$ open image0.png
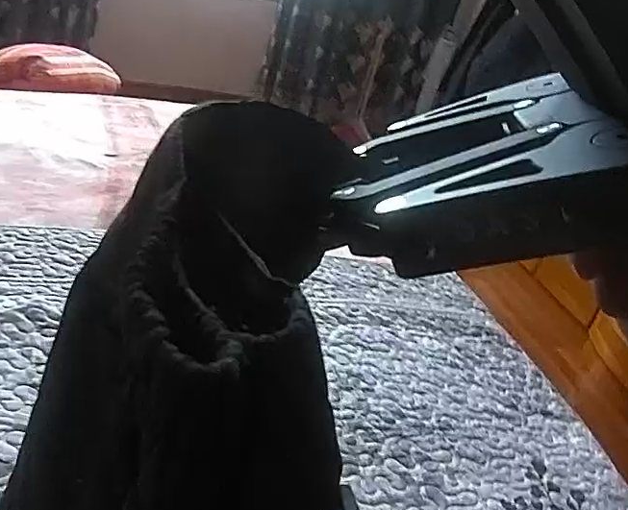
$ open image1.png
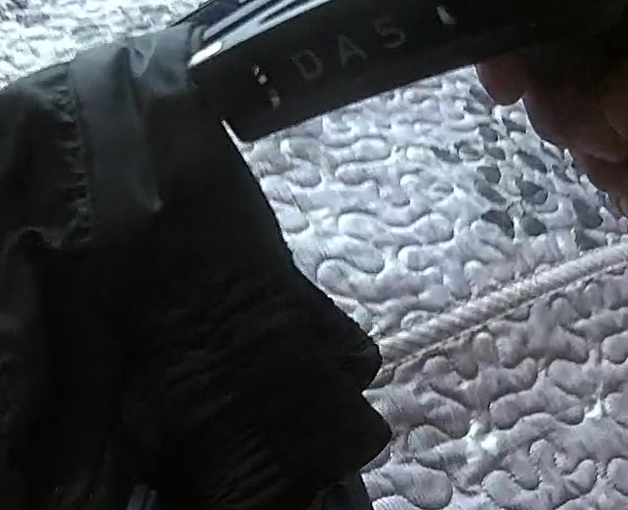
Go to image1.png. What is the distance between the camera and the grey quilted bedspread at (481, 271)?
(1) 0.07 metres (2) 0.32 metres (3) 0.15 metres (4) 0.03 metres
2
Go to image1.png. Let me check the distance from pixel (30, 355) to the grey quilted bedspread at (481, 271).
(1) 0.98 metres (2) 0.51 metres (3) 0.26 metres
3
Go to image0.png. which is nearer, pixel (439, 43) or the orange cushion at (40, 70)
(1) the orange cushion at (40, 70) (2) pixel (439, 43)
1
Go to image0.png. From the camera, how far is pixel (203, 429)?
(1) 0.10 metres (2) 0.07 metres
1
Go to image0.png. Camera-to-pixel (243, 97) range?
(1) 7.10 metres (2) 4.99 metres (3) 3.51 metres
3
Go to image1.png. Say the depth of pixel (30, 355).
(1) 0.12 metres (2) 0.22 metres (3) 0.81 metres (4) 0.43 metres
1
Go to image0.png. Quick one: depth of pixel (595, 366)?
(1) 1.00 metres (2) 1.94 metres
2
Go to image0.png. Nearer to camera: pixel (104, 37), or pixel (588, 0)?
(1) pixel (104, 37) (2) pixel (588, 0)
2
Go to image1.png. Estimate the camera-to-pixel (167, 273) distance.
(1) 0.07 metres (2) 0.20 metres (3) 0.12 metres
3
